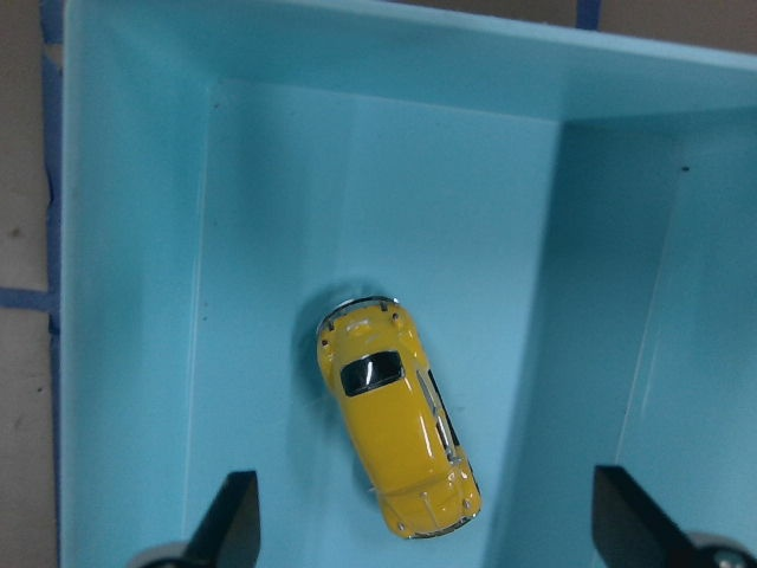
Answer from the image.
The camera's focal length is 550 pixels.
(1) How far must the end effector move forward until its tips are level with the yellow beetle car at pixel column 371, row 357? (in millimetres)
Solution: Something like 80 millimetres.
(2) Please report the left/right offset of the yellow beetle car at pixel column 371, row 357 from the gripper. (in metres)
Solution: I'd say 0.016 metres left.
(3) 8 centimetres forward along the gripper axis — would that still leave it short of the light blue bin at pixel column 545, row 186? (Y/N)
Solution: Y.
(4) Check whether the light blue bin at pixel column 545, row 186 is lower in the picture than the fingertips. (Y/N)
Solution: N.
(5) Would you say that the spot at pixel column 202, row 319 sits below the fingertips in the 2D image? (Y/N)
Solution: N.
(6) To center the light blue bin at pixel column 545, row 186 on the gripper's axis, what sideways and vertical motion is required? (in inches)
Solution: You'd move 2.6 inches right and 3.8 inches up.
